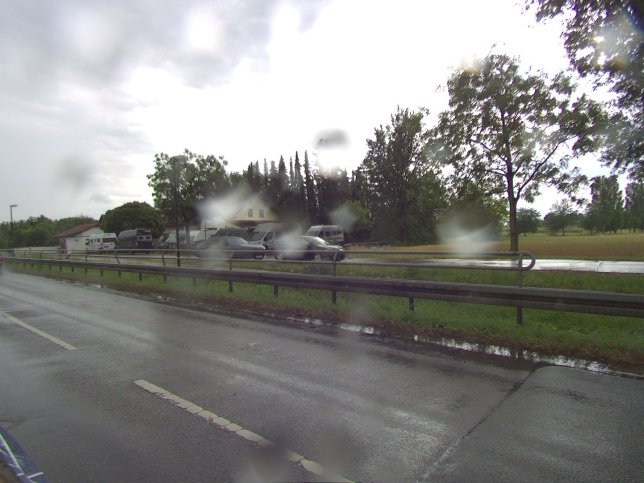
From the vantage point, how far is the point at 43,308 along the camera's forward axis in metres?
9.70

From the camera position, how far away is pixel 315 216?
65.6 m

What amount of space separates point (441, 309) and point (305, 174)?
2314 inches

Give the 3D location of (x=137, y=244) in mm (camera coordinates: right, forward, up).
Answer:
(-20682, 44866, -272)

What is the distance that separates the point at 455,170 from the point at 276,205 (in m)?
50.8

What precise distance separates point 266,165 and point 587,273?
2586 inches

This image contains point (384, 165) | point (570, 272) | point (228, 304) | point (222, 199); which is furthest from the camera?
point (222, 199)

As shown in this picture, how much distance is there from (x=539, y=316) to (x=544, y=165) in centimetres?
1553

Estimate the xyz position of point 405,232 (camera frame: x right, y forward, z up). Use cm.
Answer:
(802, 3843, 84)

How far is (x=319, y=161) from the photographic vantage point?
66.2 meters

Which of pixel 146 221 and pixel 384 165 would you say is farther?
pixel 146 221

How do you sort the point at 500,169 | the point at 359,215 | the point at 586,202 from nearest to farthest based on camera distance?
the point at 586,202 < the point at 500,169 < the point at 359,215

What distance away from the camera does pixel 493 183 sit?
22520 mm

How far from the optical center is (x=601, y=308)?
18.3ft

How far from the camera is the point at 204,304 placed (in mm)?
10974

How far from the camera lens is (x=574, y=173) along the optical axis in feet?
63.8

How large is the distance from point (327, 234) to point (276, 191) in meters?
28.6

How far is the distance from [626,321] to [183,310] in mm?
11331

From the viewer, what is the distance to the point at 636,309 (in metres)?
5.29

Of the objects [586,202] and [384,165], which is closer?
[586,202]

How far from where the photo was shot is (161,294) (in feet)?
40.6

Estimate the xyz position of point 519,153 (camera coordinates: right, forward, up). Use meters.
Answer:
(10.34, 21.08, 4.47)

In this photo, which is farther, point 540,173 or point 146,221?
point 146,221
